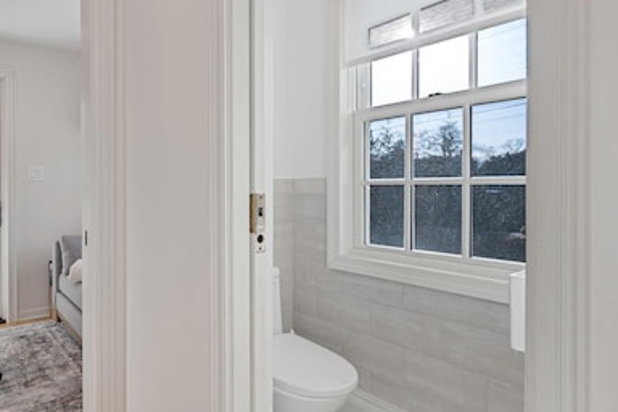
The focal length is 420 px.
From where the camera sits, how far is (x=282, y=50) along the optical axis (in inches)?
93.9

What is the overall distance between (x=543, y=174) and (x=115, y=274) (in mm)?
1386

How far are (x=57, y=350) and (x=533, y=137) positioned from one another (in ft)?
10.3

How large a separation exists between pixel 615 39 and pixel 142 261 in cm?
131

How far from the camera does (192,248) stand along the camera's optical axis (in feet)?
3.73

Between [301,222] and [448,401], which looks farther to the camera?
[301,222]

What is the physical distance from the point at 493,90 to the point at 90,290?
1722 mm

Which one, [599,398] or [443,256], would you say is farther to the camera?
[443,256]

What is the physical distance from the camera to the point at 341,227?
217cm

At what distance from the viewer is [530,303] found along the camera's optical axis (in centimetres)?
53

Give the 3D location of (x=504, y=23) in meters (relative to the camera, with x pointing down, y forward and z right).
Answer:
(-0.69, 1.69, 0.70)

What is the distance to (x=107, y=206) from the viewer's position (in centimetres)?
143

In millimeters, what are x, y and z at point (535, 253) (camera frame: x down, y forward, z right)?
(51, 522, 244)

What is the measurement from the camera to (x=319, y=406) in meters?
1.55

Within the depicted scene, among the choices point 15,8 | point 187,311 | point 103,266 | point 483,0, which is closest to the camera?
point 187,311

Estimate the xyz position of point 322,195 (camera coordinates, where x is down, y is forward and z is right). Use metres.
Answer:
(-0.06, 2.23, 0.05)

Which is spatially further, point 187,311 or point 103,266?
point 103,266

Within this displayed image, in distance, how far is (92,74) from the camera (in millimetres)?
1409

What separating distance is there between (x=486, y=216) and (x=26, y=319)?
3609 millimetres

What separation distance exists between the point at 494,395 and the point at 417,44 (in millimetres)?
1439

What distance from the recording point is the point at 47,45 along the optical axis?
3353mm

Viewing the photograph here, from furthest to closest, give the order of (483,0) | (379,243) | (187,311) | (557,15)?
(379,243), (483,0), (187,311), (557,15)

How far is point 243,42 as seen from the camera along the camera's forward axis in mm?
1027
